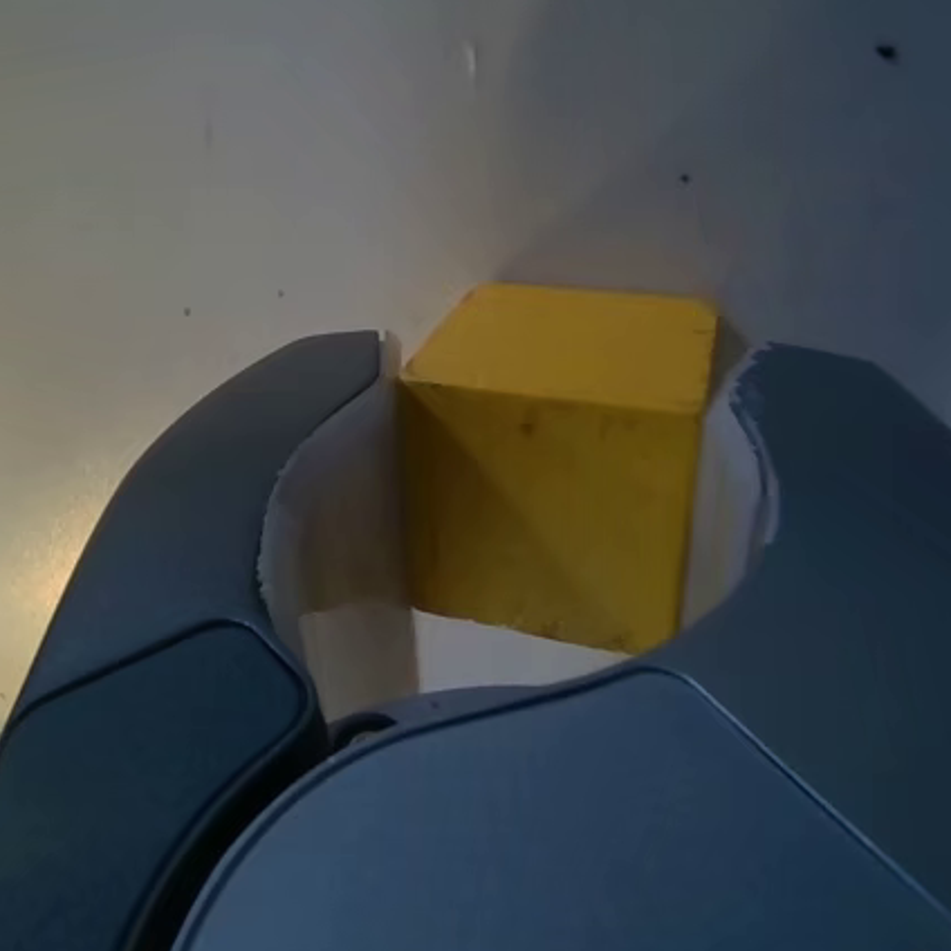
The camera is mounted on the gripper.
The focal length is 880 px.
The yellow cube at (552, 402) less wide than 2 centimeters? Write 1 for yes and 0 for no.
0

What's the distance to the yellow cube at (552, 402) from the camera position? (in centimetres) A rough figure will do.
11 centimeters.

